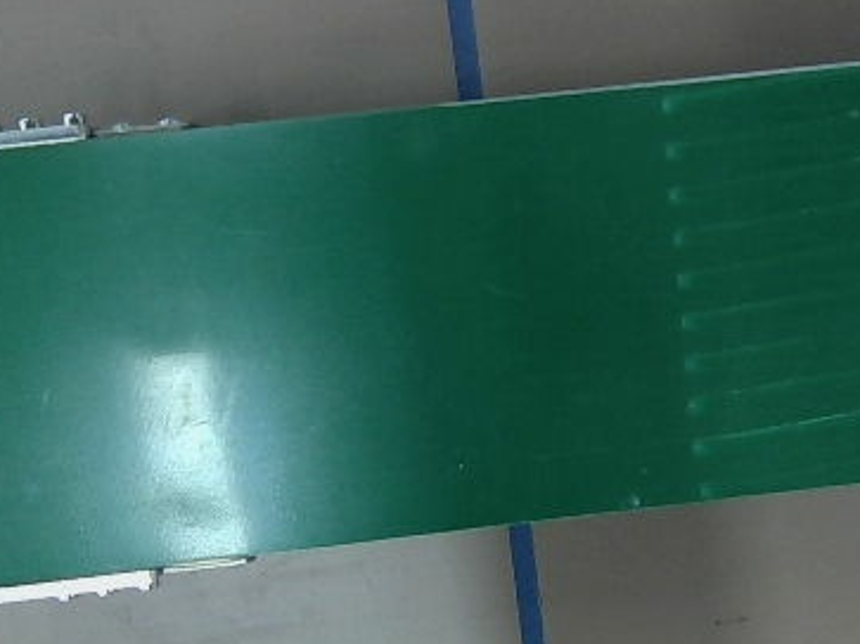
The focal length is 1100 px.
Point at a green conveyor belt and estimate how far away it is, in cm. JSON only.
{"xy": [254, 337], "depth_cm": 38.2}
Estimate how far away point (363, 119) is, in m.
0.373
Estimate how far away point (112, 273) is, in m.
0.375
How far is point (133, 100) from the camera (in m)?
0.433
